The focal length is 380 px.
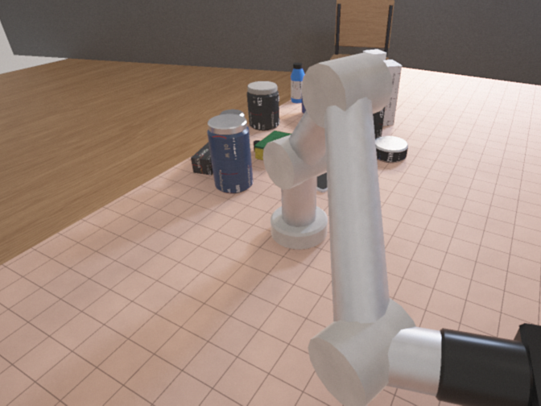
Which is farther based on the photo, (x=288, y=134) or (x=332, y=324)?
(x=288, y=134)

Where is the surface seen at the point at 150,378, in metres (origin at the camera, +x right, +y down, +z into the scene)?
(-0.142, 0.209, 0.475)

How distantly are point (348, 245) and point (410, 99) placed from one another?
1.041 meters

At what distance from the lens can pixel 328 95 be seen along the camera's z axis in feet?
1.464

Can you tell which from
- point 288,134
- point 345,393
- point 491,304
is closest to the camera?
point 345,393

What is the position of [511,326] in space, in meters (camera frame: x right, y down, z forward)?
(0.329, 0.168, 0.496)

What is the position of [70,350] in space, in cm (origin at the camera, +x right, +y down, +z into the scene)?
(-25.3, 18.8, 51.6)

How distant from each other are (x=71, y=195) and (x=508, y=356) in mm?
2370

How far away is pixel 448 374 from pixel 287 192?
36.4cm

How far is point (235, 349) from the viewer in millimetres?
500

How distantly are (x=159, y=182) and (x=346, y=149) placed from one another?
1.814 ft

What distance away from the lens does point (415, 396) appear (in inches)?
16.88

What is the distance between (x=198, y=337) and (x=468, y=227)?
505mm

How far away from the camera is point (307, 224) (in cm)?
65.1

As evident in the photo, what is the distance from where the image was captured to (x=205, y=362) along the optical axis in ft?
1.597

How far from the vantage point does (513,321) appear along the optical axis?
504mm

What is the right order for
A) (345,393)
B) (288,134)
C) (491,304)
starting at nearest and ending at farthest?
1. (345,393)
2. (491,304)
3. (288,134)

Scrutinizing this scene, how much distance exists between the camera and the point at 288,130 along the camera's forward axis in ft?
3.555

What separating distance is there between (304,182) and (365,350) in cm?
31.1

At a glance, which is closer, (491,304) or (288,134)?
(491,304)

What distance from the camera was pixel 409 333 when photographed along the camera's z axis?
1.164ft

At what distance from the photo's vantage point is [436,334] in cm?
35.1
